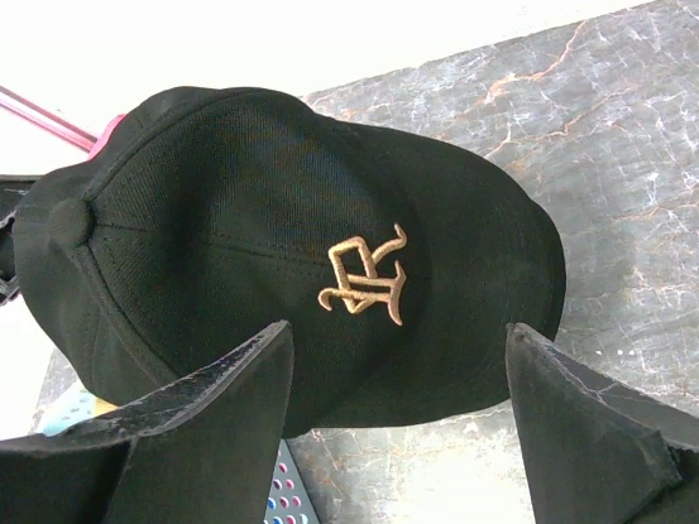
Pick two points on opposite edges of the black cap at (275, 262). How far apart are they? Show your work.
Physical size ≈ 25.8 cm
Opposite edges: (18, 213), (558, 317)
Apparent size = √((558 - 18)² + (317 - 213)²) = 550 px
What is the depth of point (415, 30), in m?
0.466
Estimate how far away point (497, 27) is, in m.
0.449
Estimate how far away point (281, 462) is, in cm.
40.9
